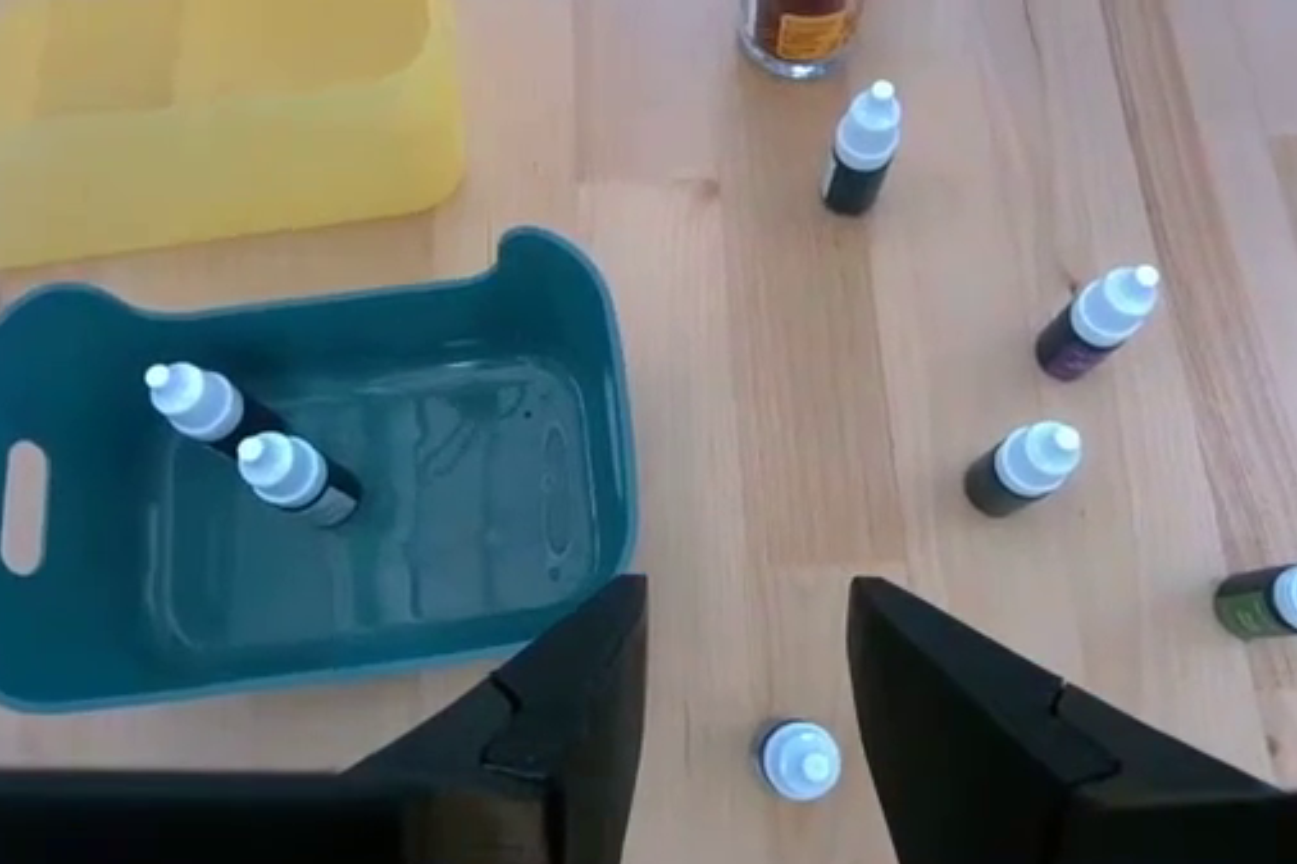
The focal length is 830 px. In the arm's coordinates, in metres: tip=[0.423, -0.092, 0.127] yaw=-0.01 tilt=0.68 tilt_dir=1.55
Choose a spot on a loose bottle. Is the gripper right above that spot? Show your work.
Loose bottle: pixel (798, 762)
Where the gripper would land: (703, 685)
Gap right in the image ≈ 0.019 m
Gap up in the image ≈ -0.020 m
Image right, in the arm's axes = (cos(yaw), sin(yaw)) = (cos(-0.01), sin(-0.01)) = (1.000, -0.010)
Image up, in the arm's axes = (-sin(yaw), cos(yaw)) = (0.010, 1.000)
Move = gap right × image right + gap up × image up = 0.019 × (1.000, -0.010) + (-0.020) × (0.010, 1.000) = (0.019, -0.020) m
Goal = tip + move = (0.423, -0.092) + (0.019, -0.020) = (0.442, -0.112) m
Distance to move = √(0.019² + (-0.020)²) = 0.028 m
Lined up (within 0.02 m)? 0.028 ≥ 0.02, so no
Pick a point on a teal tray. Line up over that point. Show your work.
Teal tray: pixel (457, 485)
Where the gripper would land: (703, 685)
Gap right in the image ≈ -0.073 m
Gap up in the image ≈ 0.057 m
Image right, in the arm's axes = (cos(yaw), sin(yaw)) = (cos(-0.01), sin(-0.01)) = (1.000, -0.010)
Image up, in the arm's axes = (-sin(yaw), cos(yaw)) = (0.010, 1.000)
Move = gap right × image right + gap up × image up = -0.073 × (1.000, -0.010) + 0.057 × (0.010, 1.000) = (-0.072, 0.058) m
Goal = tip + move = (0.423, -0.092) + (-0.072, 0.058) = (0.351, -0.034) m
Distance to move = √((-0.072)² + 0.058²) = 0.092 m
Already lined up (within 0.02 m)? 0.092 ≥ 0.02, so no
